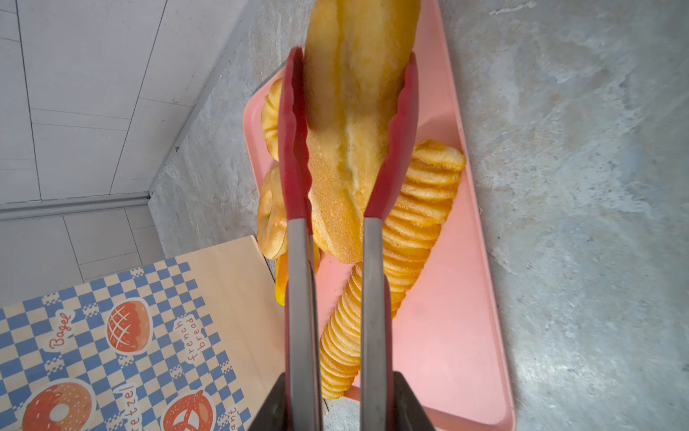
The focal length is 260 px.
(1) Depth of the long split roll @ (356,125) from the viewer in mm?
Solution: approx. 122 millimetres
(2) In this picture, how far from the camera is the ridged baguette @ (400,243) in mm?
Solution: approx. 225 millimetres
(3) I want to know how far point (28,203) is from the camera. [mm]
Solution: approx. 572 millimetres
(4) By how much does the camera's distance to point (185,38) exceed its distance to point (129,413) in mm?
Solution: approx. 124 millimetres
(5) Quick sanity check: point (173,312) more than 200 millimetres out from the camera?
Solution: yes
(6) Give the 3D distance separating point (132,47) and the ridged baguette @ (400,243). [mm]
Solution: approx. 416 millimetres
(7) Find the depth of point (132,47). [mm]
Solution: approx. 355 millimetres
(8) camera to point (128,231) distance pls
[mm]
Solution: approx. 710 millimetres
